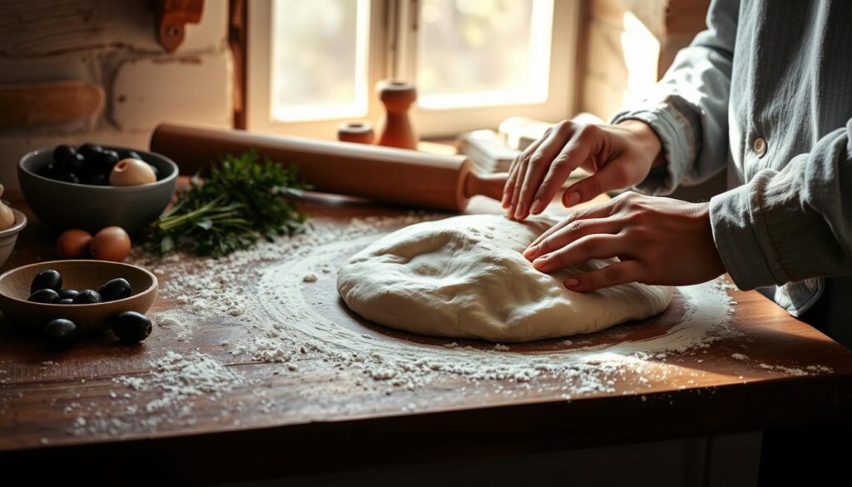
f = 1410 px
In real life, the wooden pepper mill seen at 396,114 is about 0.09 metres long.
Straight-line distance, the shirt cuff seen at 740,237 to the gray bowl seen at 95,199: 0.68 metres.
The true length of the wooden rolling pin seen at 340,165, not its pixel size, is 0.43 metres.
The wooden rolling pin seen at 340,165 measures 0.06 metres across.
